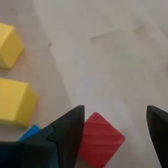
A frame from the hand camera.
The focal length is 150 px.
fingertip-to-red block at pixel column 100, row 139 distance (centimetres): 2.2
